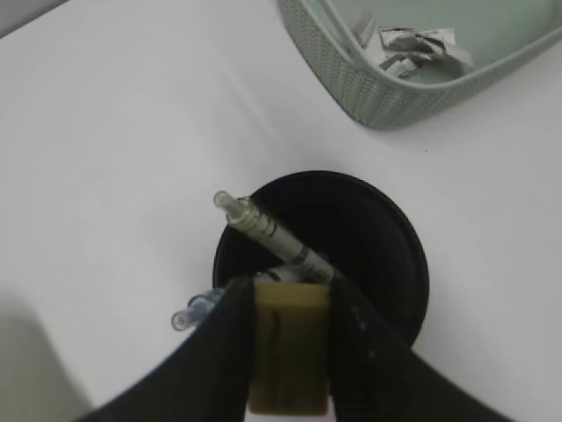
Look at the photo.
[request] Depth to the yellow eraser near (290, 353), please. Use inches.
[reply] 4.1 inches
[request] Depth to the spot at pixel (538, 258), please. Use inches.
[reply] 11.2 inches
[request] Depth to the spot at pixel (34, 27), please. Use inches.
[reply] 11.7 inches
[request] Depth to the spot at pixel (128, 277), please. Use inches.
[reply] 10.7 inches
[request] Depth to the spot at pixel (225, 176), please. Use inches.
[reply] 11.2 inches
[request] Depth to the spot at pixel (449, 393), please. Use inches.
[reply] 2.7 inches
